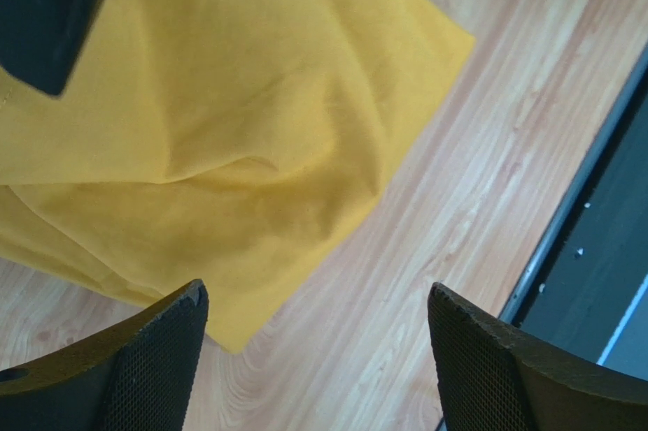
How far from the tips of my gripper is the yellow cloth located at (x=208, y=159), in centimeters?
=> I'd put it at 8 cm.
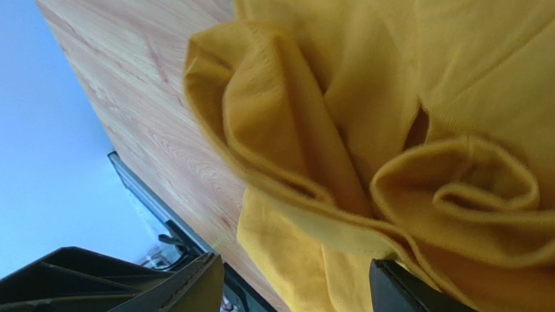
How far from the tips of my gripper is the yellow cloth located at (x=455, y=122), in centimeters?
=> I'd put it at 7 cm.
